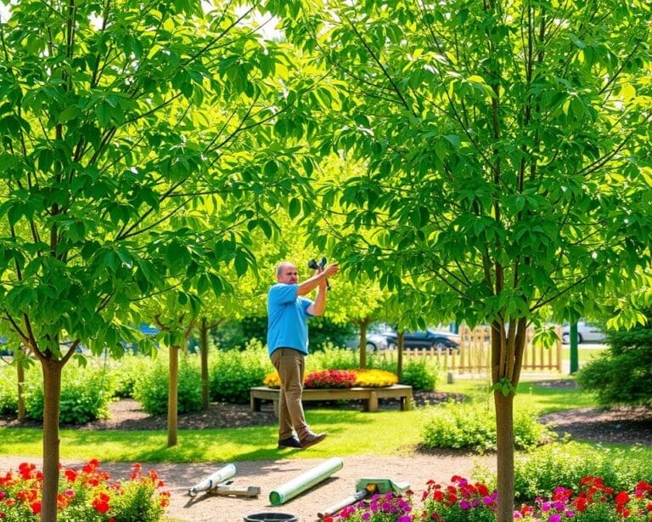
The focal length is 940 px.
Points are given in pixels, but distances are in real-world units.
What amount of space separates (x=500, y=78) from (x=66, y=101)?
269 cm

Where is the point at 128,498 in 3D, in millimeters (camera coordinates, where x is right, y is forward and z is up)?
(-1599, 7578, -1923)

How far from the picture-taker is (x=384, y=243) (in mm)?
6418

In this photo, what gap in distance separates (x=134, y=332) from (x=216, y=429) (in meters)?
8.76

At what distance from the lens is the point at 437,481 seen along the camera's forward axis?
9664mm

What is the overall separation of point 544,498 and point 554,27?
4.30 meters

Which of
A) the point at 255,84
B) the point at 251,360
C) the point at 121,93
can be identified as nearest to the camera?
the point at 121,93

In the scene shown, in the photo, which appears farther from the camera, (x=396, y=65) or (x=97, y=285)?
(x=396, y=65)

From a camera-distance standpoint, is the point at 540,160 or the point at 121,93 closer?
the point at 121,93

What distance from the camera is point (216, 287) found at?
16.6 ft

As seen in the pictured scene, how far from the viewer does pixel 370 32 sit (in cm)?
618

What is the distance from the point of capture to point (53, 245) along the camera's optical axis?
5.73m

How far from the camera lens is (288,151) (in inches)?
230

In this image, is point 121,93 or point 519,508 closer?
point 121,93

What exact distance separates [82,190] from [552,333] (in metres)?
3.93

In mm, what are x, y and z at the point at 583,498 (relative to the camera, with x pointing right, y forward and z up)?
(1977, 7176, -1821)

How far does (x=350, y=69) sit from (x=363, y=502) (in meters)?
3.74

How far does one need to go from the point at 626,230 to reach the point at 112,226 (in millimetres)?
3000

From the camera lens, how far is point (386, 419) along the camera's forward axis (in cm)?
1545

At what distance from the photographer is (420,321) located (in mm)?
6500

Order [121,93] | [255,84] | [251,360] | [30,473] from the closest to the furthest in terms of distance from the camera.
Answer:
[121,93] → [255,84] → [30,473] → [251,360]

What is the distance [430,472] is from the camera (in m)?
10.3

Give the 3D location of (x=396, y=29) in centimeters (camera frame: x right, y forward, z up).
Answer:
(46, 606, 150)
